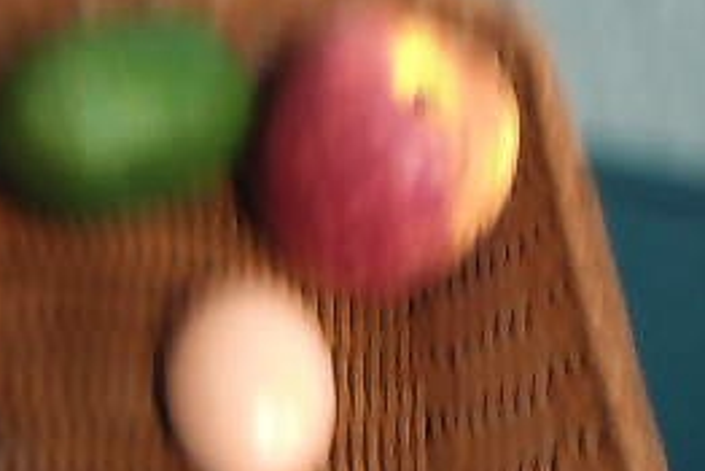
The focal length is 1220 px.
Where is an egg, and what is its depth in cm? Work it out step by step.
Position in the image: (248, 356)
Opposite edges: (165, 392), (332, 392)
Size in the image = 332 − 165 = 167 px
Actual size ≈ 4.3 cm
Distance = focal length × actual size / size in the image = 1220 × 4.3 / 167 = 31.4 cm
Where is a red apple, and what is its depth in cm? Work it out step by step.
Position in the image: (391, 133)
Opposite edges: (330, 285), (441, 25)
Size in the image = √((441 − 330)² + (285 − 25)²) = 283 px
Actual size ≈ 7.9 cm
Distance = focal length × actual size / size in the image = 1220 × 7.9 / 283 = 34.1 cm
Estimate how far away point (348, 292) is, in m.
0.368
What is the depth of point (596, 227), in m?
0.347
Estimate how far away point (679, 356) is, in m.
0.421
